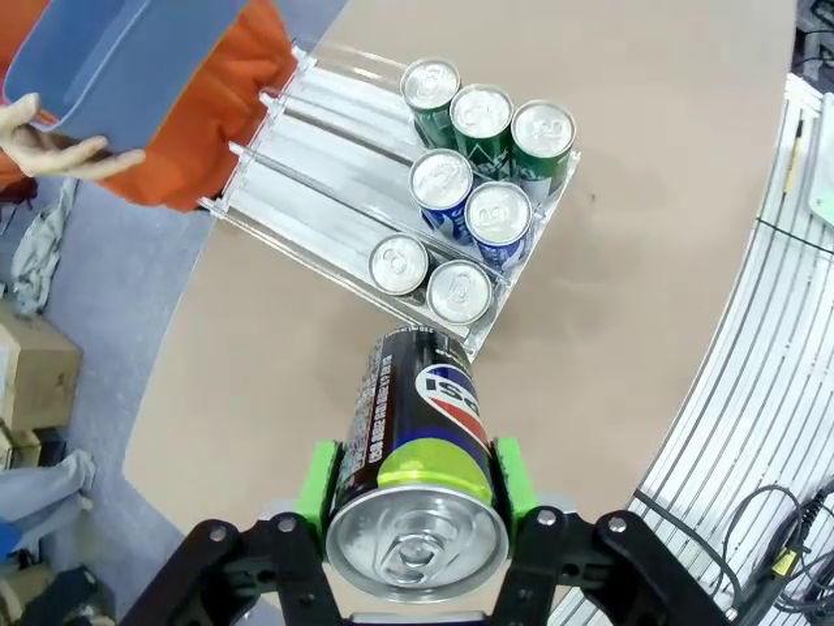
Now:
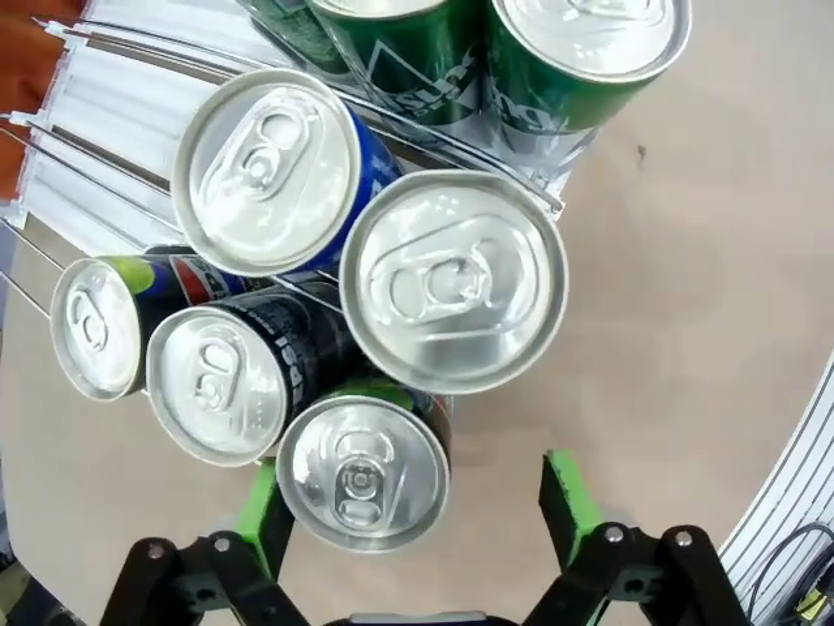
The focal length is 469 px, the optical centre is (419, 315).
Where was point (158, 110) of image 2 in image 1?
[339, 160]
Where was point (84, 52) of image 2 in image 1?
[281, 117]
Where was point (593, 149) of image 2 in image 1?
[566, 194]
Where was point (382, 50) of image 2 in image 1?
[477, 147]
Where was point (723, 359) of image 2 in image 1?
[645, 307]
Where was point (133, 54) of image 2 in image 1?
[320, 125]
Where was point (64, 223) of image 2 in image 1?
[263, 216]
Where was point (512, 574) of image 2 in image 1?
[525, 441]
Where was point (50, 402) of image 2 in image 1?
[220, 331]
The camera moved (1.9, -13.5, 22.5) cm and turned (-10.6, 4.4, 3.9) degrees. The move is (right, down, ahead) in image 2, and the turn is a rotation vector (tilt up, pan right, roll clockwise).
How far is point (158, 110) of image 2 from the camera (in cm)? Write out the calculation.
In image 1: (339, 160)
Lens distortion: too large to triangulate
Estimated depth ≈ 24.5 cm
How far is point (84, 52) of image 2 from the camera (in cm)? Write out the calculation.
In image 1: (281, 117)
Lens distortion: too large to triangulate
Estimated depth ≈ 24.4 cm
